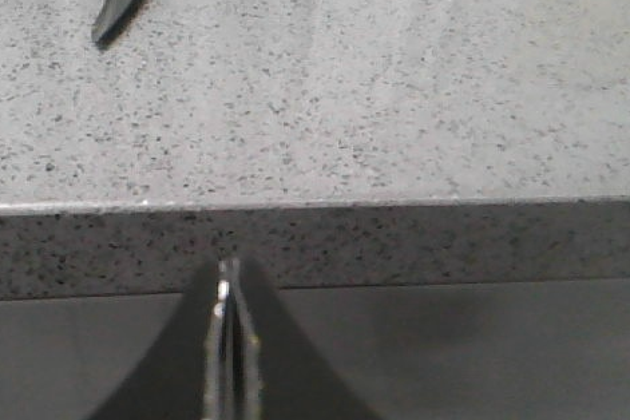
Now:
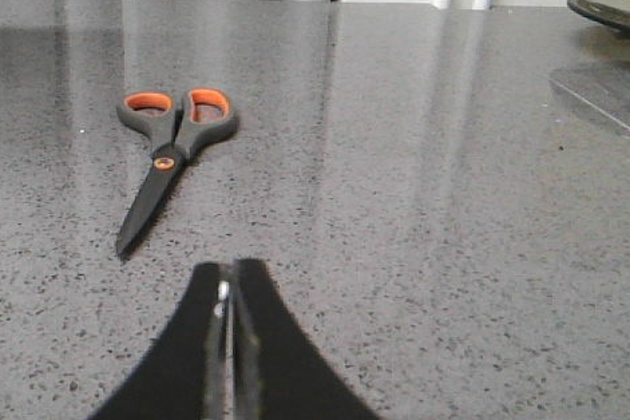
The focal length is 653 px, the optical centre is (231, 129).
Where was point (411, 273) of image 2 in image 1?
[412, 60]
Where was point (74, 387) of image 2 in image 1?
[50, 168]
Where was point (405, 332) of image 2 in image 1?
[405, 115]
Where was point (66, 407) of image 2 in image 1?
[42, 186]
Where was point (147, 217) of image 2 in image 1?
[126, 7]
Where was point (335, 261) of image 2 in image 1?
[331, 50]
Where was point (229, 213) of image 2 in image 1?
[217, 5]
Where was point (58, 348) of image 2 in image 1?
[32, 132]
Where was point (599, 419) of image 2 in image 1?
[606, 194]
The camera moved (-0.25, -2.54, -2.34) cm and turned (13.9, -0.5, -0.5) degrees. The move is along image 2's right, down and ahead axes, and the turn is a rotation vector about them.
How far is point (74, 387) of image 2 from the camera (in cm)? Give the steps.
Same point in image 1: (50, 168)
Lens distortion: small
Corrected for the turn = (50, 168) rotated by (-13.9, 0.5, 0.5) degrees = (47, 331)
Parallax in y = 331 - 387 = -56 px
Pixels from centre = 331 - 129 = 202 px
Depth = (focal length × move down - pixels from centre × move ahead) / parallax = (653 × (-2.54) - 202 × (-2.34)) / (-56) = (-1658.62 - (-472.68)) / (-56) = -1185.94 / (-56) = 21.2 cm
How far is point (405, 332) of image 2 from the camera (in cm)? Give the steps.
Same point in image 1: (405, 115)
Lens distortion: small
Corrected for the turn = (405, 115) rotated by (-13.9, 0.5, 0.5) degrees = (415, 278)
Parallax in y = 278 - 332 = -54 px
Pixels from centre = 278 - 129 = 149 px
Depth = (focal length × move down - pixels from centre × move ahead) / parallax = (653 × (-2.54) - 149 × (-2.34)) / (-54) = (-1658.62 - (-348.66)) / (-54) = -1309.96 / (-54) = 24.3 cm
